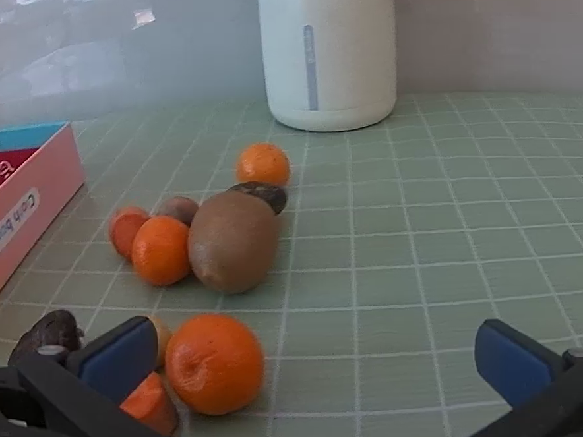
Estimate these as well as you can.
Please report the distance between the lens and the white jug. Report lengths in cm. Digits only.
38.6
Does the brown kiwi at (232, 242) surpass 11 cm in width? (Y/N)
N
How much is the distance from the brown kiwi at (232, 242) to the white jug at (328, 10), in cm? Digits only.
23.7
